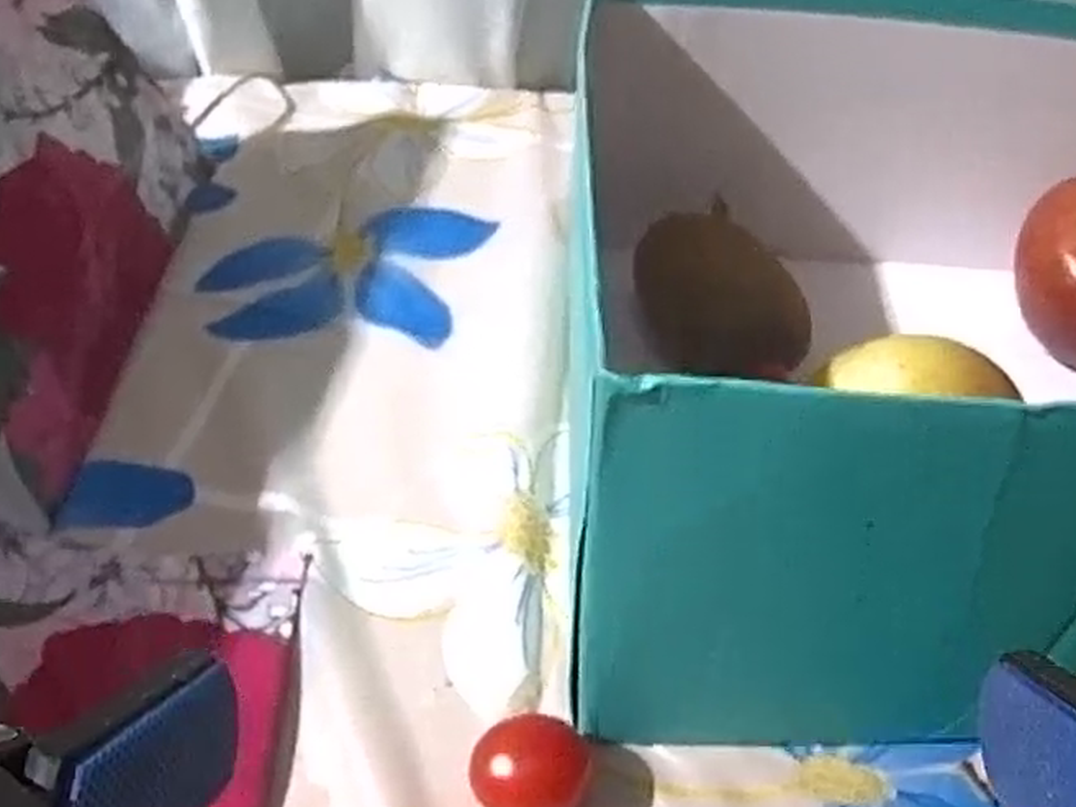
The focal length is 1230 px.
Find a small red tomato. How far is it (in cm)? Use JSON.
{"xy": [533, 768], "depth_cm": 25.0}
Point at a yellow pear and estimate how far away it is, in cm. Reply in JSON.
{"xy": [896, 360], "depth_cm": 30.5}
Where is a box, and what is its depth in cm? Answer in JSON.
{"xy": [786, 560], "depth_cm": 23.4}
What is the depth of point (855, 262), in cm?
43.5
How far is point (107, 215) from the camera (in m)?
0.376
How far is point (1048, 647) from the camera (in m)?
0.254
